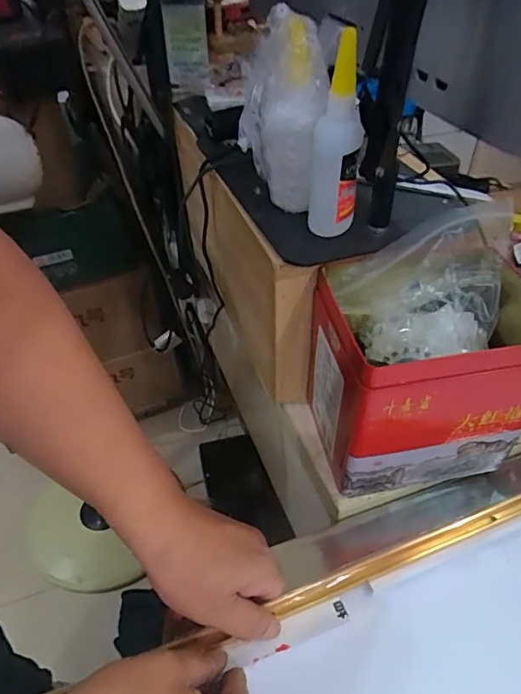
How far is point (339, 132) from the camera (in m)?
0.365
